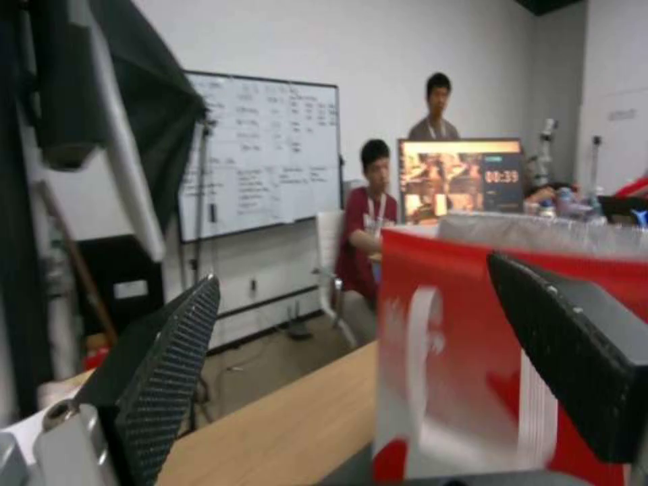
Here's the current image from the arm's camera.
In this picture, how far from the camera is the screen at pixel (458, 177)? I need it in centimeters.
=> 151 cm
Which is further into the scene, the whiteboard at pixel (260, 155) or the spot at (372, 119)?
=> the spot at (372, 119)
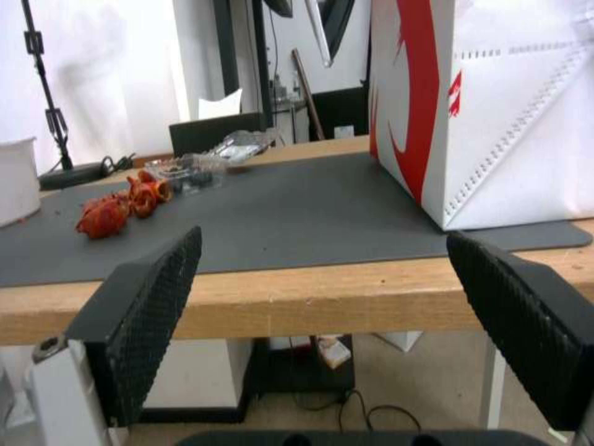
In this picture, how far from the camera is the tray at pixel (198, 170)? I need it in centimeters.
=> 48 cm
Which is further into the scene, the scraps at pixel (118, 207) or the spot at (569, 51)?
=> the scraps at pixel (118, 207)
